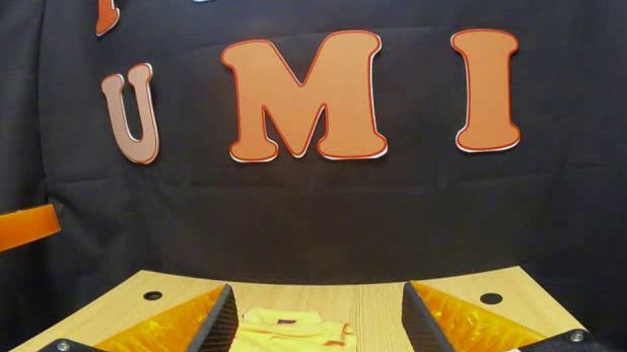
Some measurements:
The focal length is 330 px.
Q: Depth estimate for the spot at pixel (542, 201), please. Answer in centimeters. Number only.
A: 65.7
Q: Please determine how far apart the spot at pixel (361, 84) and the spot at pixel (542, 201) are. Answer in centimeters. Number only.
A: 55.1
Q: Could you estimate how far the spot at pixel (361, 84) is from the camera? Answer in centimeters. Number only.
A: 65.5
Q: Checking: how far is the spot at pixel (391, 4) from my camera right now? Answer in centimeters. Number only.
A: 60.5
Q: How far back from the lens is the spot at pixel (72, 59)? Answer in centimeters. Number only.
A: 70.1
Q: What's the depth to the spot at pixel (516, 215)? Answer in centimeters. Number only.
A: 67.7
